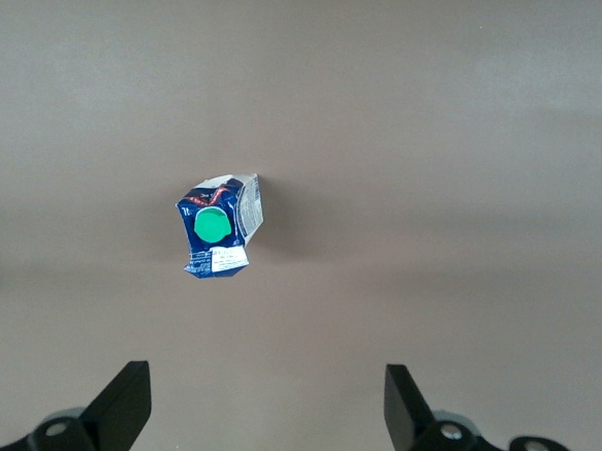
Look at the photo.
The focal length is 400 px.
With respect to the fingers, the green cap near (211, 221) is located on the left.
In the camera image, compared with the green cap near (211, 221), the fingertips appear lower.
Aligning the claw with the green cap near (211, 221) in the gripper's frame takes 7 cm left and 4 cm up.
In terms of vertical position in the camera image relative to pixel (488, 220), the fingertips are further down.
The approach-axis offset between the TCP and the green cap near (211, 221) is 22 cm.
